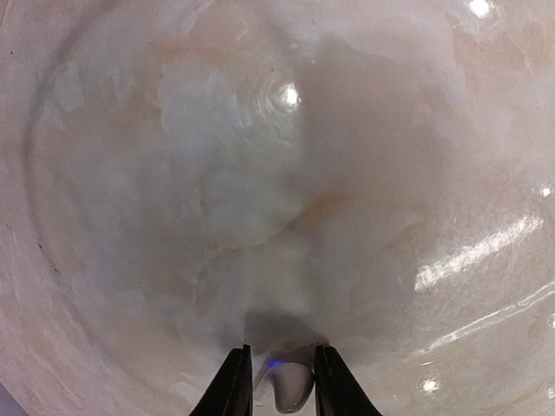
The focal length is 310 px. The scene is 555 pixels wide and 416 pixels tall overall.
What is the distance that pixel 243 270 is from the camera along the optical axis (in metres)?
0.090

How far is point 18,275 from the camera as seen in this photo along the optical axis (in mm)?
119

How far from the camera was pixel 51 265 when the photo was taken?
0.109 m

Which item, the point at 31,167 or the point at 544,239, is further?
the point at 31,167

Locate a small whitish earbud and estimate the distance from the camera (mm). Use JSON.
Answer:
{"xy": [293, 388], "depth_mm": 94}

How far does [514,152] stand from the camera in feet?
0.212

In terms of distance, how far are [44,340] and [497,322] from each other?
224mm

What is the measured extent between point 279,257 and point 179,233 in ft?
0.103

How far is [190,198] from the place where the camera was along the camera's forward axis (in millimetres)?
85

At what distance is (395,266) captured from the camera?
0.081 metres

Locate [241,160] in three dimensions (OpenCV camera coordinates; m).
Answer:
(-0.010, -0.013, 0.079)

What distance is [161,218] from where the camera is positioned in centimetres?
8.9

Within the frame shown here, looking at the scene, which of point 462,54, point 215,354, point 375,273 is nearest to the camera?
point 462,54

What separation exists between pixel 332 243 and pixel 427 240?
0.087 feet

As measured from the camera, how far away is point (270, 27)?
0.067m

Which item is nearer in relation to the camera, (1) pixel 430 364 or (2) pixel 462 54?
(2) pixel 462 54

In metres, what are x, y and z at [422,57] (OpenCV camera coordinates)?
(0.035, -0.037, 0.063)
